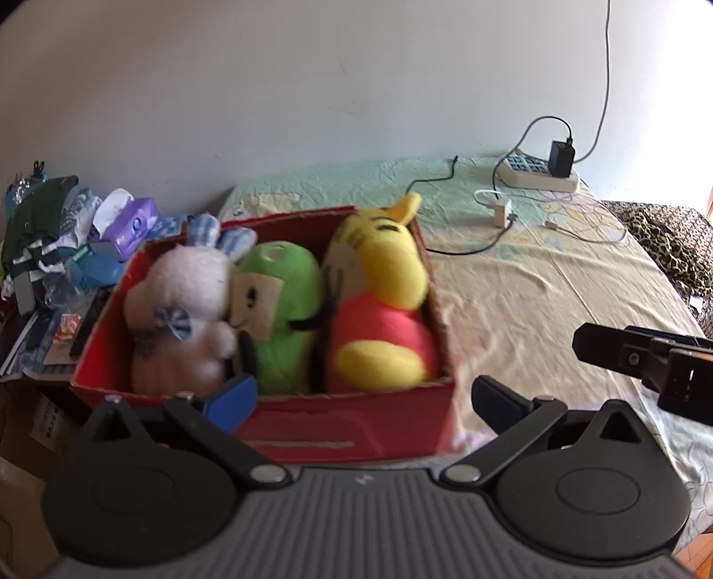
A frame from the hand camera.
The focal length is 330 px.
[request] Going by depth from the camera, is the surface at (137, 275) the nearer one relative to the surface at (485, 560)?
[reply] No.
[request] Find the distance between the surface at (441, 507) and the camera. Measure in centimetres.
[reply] Approximately 5.0 cm.
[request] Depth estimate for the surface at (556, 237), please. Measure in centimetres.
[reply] Approximately 45.7 cm.
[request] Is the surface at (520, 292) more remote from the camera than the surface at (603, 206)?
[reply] No.
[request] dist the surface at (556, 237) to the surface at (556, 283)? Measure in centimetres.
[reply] Approximately 11.0 cm.
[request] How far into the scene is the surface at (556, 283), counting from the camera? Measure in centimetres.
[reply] Approximately 39.1 cm.
